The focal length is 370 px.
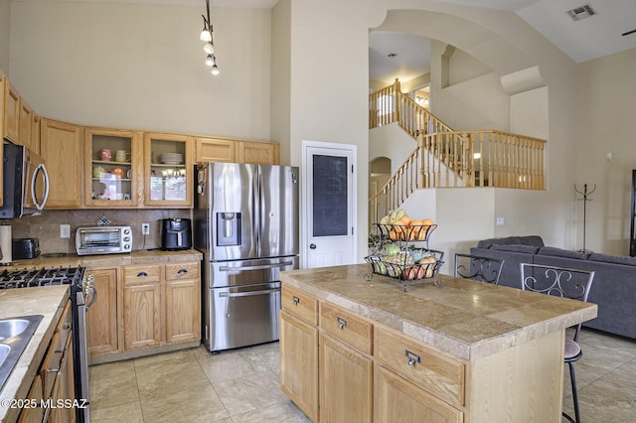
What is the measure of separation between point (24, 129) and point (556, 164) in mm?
7877

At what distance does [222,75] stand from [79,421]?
3.61m

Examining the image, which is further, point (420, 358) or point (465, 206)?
point (465, 206)

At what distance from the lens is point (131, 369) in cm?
325

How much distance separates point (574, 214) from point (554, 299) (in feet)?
22.2

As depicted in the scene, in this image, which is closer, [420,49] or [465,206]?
[465,206]

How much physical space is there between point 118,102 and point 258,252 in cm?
218

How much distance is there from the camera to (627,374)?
309 cm

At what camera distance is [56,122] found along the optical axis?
3277mm

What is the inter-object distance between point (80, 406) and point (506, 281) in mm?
4398

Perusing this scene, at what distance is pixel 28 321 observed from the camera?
1571 mm

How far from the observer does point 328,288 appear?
209cm

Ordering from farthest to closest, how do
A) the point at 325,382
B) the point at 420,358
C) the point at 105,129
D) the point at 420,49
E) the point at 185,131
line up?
the point at 420,49 → the point at 185,131 → the point at 105,129 → the point at 325,382 → the point at 420,358

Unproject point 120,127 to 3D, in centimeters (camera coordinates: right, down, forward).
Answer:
(-207, -88, 393)

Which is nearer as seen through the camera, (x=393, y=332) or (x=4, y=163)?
(x=393, y=332)

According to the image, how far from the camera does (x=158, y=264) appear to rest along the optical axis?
11.6 feet

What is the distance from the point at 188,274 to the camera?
3.66 m

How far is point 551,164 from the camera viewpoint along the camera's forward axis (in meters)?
6.93

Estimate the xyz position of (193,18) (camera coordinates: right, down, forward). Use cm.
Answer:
(-142, -220, 425)

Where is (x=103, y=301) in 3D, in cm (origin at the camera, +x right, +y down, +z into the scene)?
(-189, 79, 329)

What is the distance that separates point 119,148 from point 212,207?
1.18 m

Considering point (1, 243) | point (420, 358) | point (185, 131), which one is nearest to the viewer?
point (420, 358)

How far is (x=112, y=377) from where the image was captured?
3.08 meters
